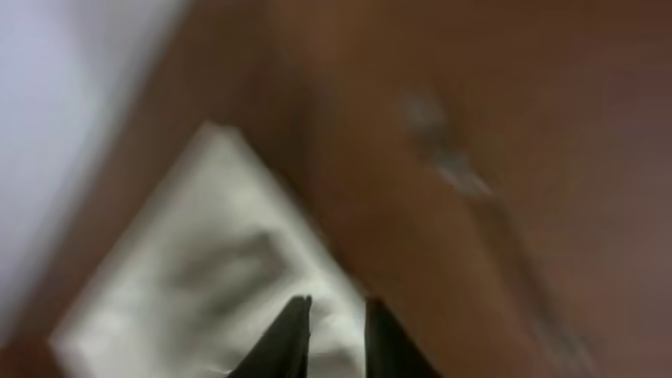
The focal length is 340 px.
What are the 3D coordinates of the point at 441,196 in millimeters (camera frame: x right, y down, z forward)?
(69, 6, 217)

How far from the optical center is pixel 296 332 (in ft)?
0.237

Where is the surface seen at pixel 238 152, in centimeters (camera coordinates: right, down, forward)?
(-7.9, -2.9, 28.7)

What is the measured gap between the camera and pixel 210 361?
0.331 meters

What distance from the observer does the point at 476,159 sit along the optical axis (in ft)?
0.667

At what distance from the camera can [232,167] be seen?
28.9 centimetres

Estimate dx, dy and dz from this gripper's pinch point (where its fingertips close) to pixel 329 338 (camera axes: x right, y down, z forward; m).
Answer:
(-0.003, 0.088, 0.182)

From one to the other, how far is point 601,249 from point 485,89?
107mm

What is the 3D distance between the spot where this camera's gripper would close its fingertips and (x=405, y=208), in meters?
0.145

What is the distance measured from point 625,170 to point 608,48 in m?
0.061

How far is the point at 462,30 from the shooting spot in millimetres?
194

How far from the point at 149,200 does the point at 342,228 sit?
0.736ft

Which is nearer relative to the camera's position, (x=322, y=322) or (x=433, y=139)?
(x=433, y=139)

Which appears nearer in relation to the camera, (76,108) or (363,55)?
(363,55)

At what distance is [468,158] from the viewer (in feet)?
0.673

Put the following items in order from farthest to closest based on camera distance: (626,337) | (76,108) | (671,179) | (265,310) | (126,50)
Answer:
1. (76,108)
2. (126,50)
3. (265,310)
4. (626,337)
5. (671,179)

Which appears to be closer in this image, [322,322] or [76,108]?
[322,322]

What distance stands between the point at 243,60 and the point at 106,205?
0.263 m

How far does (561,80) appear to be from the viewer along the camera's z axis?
17.7cm

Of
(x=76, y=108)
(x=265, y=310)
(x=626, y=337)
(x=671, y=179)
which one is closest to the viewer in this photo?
(x=671, y=179)

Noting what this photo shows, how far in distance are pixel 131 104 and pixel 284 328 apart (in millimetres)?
349

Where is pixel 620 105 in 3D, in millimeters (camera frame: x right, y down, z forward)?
(143, -41, 168)

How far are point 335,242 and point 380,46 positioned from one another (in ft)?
0.463

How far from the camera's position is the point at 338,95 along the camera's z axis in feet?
0.775

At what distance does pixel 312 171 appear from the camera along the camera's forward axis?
258mm

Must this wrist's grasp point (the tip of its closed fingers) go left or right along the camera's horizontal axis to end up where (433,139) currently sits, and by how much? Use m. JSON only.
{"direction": "right", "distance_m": 0.063}

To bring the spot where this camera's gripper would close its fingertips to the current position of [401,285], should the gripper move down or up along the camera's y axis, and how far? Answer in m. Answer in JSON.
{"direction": "down", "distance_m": 0.034}
